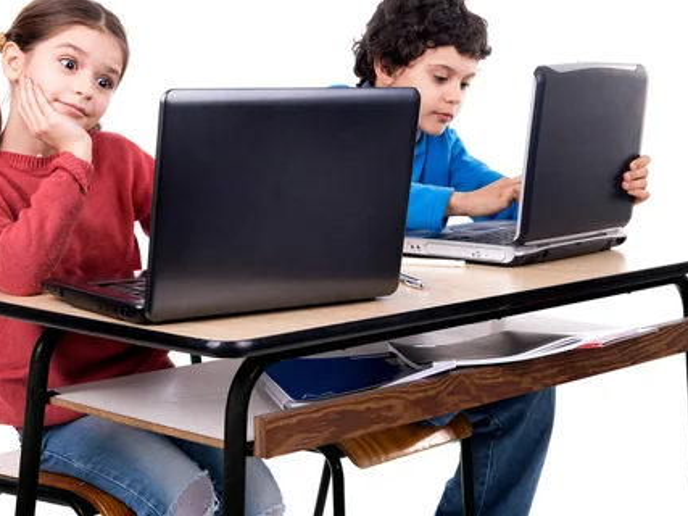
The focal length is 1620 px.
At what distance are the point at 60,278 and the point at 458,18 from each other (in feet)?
3.52

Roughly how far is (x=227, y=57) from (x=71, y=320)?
2091 mm

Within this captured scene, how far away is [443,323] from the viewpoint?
233 cm

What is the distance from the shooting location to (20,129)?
259 centimetres

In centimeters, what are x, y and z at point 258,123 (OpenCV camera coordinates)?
(-11, -18, 212)

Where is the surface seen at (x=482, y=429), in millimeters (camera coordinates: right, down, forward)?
(263, 326, 3100)

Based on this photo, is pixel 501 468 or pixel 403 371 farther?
pixel 501 468

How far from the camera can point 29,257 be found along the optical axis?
231 centimetres

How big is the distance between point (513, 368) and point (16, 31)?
96 cm

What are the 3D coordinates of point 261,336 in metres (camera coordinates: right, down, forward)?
(-0.10, 0.10, 2.05)

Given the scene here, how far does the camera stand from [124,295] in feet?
7.19

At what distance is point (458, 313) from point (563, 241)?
512mm

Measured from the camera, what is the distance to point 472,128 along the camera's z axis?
426 cm

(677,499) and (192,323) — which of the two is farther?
(677,499)

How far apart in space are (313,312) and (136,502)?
0.43m

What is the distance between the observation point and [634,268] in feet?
8.82

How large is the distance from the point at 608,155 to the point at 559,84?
25cm

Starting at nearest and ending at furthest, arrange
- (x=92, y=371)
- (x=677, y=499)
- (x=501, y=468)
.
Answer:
(x=92, y=371)
(x=501, y=468)
(x=677, y=499)

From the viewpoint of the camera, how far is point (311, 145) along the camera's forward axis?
2191 mm

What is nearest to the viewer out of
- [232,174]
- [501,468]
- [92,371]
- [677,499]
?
[232,174]

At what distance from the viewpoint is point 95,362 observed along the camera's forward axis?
102 inches

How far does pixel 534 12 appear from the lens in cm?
435

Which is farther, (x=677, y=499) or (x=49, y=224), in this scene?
(x=677, y=499)
